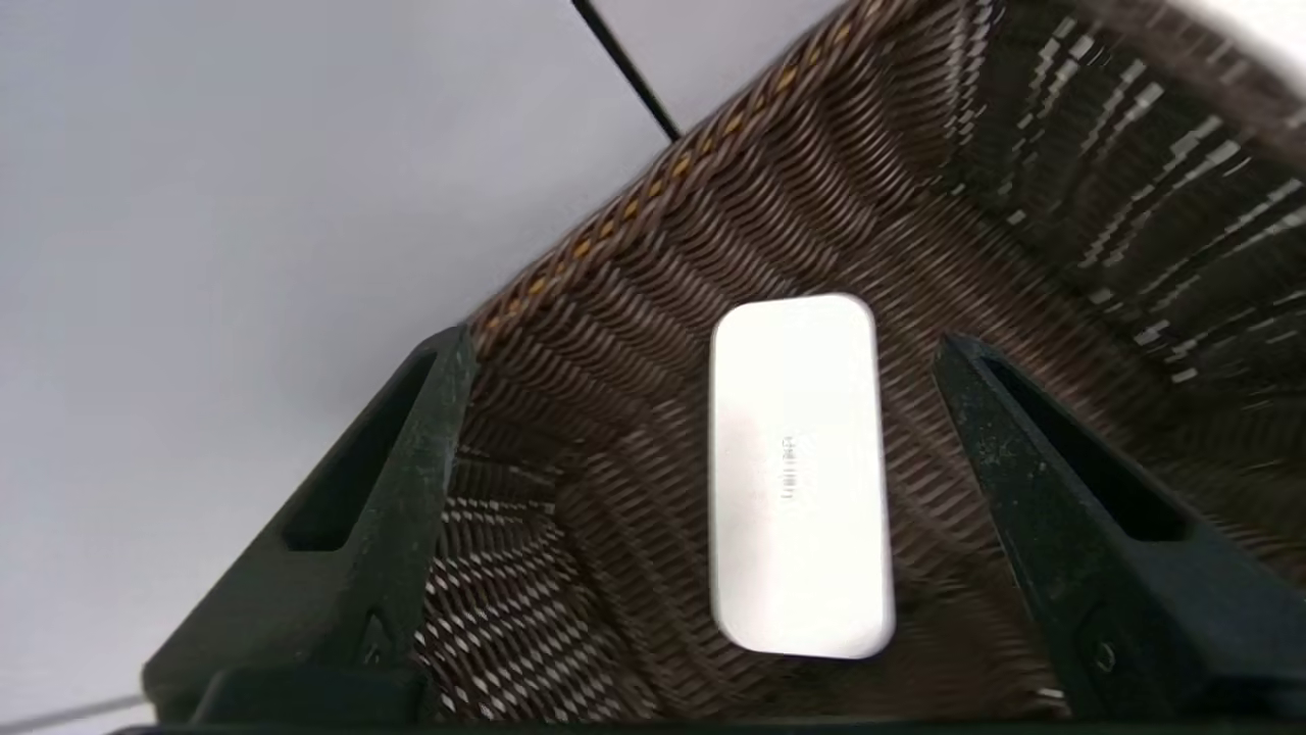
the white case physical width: 6.3 centimetres
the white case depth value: 23.6 centimetres
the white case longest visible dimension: 13.1 centimetres
